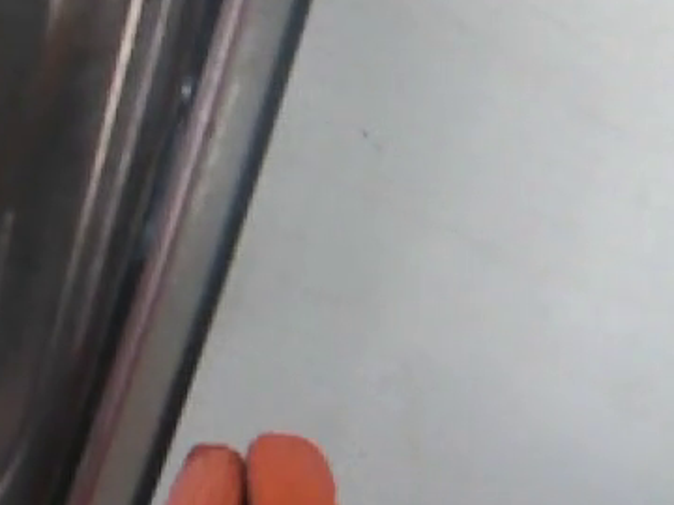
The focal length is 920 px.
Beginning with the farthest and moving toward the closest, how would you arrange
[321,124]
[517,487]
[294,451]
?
[517,487]
[321,124]
[294,451]

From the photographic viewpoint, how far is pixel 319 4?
0.188 metres

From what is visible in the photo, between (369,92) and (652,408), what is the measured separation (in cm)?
10.3

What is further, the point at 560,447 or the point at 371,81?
the point at 560,447

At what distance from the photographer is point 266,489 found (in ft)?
0.324

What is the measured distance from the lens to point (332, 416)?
0.673ft

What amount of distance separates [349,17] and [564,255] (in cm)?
7.3

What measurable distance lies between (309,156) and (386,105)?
19 millimetres

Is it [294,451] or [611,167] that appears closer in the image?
[294,451]

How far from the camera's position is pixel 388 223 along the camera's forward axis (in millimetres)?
201

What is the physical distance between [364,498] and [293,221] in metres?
0.066

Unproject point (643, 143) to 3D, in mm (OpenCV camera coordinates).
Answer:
(67, -24, 215)

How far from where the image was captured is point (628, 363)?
224 millimetres

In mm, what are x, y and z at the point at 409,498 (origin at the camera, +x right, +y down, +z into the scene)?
(16, 56, 214)

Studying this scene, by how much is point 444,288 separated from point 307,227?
0.035m

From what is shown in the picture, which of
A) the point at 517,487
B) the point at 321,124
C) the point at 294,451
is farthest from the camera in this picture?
the point at 517,487

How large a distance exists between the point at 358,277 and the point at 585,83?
0.065 m

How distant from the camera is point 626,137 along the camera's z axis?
21.3 cm

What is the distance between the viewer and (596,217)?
21.5 cm

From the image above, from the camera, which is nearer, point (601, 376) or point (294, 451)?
point (294, 451)

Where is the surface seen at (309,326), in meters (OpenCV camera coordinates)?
(-0.006, 0.016, 0.200)

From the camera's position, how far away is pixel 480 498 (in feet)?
0.721

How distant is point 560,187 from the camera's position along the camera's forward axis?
0.693ft
